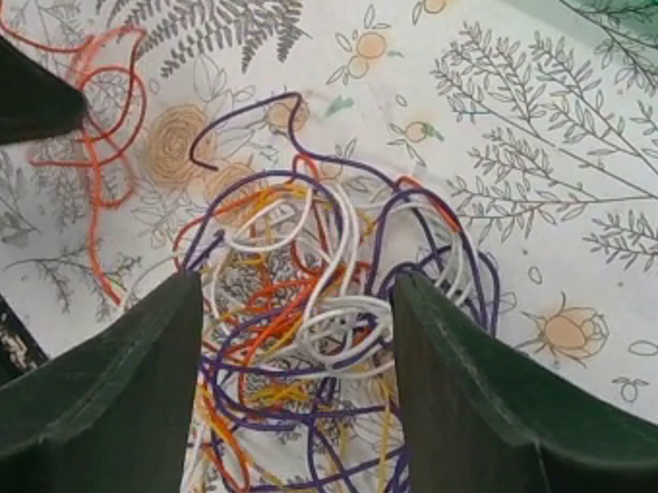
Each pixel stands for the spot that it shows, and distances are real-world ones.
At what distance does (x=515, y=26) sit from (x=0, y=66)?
0.179 m

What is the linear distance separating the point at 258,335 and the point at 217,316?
21 millimetres

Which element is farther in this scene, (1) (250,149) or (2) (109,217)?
(2) (109,217)

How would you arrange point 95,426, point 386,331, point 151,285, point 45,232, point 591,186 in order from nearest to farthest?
point 95,426 → point 591,186 → point 386,331 → point 151,285 → point 45,232

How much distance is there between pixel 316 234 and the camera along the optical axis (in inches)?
11.51

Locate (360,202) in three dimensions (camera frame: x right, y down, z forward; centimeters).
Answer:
(1.2, -1.7, 28.7)

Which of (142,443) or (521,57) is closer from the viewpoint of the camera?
(142,443)

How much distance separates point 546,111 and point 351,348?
108mm

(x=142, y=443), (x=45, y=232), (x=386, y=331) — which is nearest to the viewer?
(x=142, y=443)

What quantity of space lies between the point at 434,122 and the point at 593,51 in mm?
60

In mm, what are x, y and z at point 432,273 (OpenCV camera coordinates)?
(36, 9, 271)

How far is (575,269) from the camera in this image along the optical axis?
0.820 feet

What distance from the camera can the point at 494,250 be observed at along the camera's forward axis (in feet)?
0.863

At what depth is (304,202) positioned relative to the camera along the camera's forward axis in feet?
0.978

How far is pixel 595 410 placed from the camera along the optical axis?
8.3 cm

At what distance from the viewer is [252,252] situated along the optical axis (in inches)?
11.85

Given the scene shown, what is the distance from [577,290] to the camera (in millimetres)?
249

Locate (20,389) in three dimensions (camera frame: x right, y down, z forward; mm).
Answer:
(-36, 17, 88)

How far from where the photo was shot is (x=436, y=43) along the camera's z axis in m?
0.287

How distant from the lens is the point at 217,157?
0.324 m

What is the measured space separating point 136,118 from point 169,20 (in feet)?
0.163

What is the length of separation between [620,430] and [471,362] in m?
0.025

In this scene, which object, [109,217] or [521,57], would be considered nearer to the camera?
[521,57]
